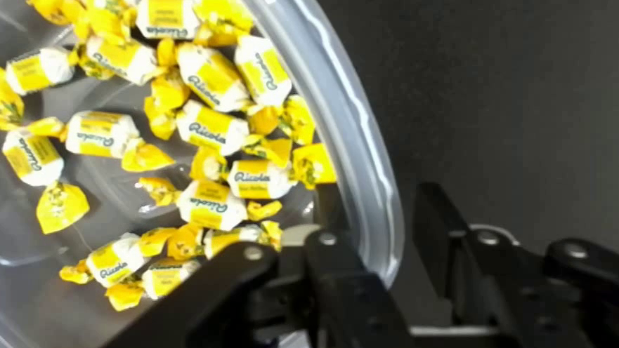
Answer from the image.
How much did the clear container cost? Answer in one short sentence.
The photo can't show what the container cost.
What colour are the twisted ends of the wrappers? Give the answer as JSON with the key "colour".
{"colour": "yellow"}
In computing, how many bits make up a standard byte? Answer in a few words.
Eight bits
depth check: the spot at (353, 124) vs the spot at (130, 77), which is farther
The spot at (130, 77)
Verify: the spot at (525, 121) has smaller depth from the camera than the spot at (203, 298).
No
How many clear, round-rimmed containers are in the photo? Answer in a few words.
Just one
